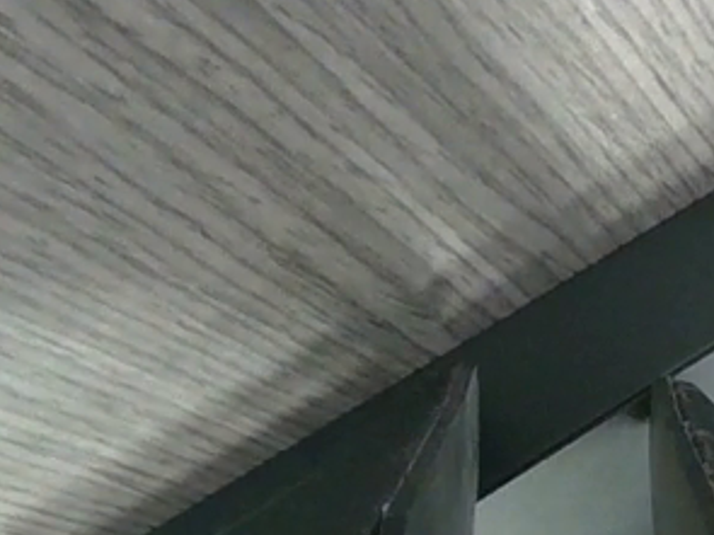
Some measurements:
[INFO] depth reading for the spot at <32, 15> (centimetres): 10.8
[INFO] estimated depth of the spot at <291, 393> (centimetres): 15.6
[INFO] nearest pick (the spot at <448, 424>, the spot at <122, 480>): spot at <448, 424>
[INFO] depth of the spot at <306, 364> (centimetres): 15.3
